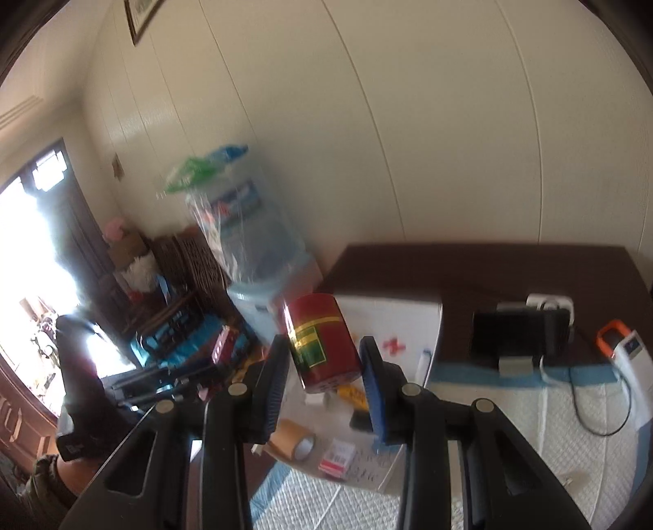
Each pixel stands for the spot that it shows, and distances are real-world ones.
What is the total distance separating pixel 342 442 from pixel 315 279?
64.7 cm

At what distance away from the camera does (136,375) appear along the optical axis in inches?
7.33

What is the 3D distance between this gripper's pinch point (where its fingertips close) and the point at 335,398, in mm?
267

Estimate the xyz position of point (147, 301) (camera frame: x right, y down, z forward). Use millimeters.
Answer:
(-1419, 208, 1650)

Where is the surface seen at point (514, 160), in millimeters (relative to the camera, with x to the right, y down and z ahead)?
(417, -253, 392)

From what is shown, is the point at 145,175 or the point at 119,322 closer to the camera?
the point at 145,175

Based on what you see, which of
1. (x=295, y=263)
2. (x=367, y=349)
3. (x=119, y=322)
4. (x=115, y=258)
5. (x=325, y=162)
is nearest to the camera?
(x=367, y=349)

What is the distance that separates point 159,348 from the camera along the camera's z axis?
3.967ft

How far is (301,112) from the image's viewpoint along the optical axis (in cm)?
57.5

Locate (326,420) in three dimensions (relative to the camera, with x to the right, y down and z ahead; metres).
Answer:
(0.002, 0.212, 0.322)

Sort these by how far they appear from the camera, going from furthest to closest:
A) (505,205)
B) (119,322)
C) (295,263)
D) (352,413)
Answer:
(119,322) → (295,263) → (505,205) → (352,413)

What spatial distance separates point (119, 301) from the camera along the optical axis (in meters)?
2.00

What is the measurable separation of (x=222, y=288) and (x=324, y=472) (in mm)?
1100

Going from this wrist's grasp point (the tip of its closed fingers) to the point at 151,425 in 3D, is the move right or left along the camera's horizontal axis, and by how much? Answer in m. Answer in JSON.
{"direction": "left", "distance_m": 0.055}

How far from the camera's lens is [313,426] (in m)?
0.32

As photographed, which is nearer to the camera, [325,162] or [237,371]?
[325,162]

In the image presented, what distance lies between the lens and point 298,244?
0.79 m

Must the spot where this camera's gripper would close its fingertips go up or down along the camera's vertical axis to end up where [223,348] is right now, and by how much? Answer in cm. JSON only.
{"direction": "down", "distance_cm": 3.2}

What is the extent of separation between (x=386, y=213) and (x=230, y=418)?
663 mm

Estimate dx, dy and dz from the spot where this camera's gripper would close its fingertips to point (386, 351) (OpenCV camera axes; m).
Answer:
(0.099, 0.088, 0.261)

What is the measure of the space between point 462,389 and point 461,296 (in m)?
0.19

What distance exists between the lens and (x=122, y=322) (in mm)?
1843

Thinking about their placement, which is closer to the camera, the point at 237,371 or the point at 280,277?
the point at 280,277

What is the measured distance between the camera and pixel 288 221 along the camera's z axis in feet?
2.53

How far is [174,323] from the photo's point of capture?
1.31 m

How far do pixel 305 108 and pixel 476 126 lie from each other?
42.9cm

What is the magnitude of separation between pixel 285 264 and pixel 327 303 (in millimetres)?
643
